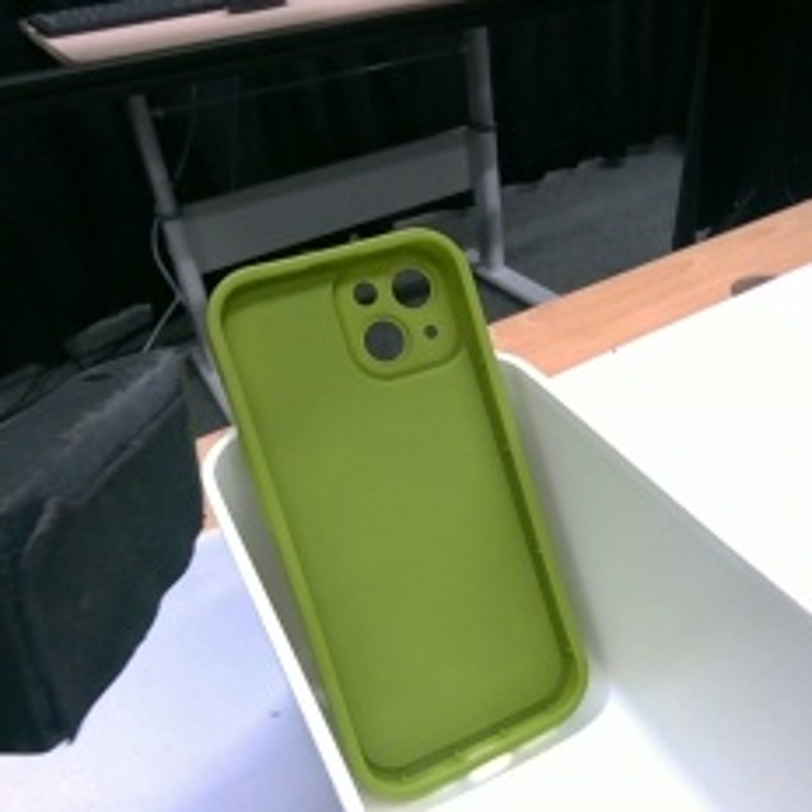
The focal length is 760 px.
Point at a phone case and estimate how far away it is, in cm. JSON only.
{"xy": [351, 348], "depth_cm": 22.0}
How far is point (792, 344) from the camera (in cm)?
40.7
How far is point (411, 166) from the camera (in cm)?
180.5
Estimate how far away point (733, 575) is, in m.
0.166
